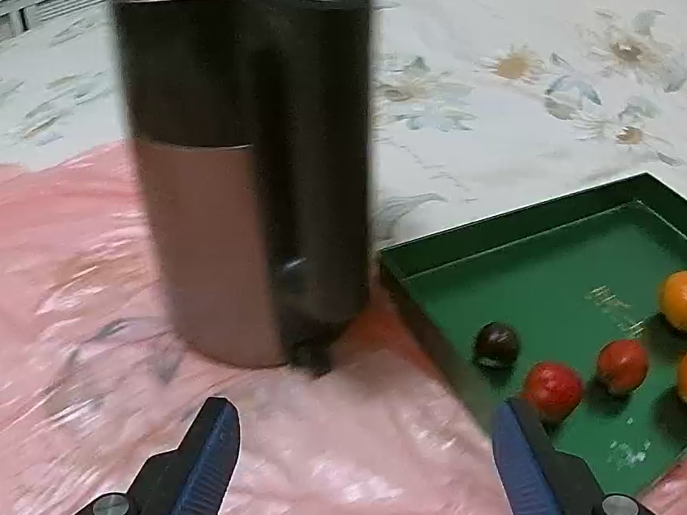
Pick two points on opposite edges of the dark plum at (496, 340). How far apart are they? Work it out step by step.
Actual size ≈ 3.0 cm
Edge pixels: (496, 321), (496, 371)
Apparent size = 371 − 321 = 50 px
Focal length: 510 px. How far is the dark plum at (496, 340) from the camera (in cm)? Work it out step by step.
Depth = focal length × actual size / apparent size = 510 × 3.0 / 50 = 30.6 cm
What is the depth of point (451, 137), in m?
0.51
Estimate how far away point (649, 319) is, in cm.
32.7
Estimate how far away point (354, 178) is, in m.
0.18
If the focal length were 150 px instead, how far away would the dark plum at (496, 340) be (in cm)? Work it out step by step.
Depth = focal length × actual size / apparent size = 150 × 3.0 / 50 = 9.0 cm
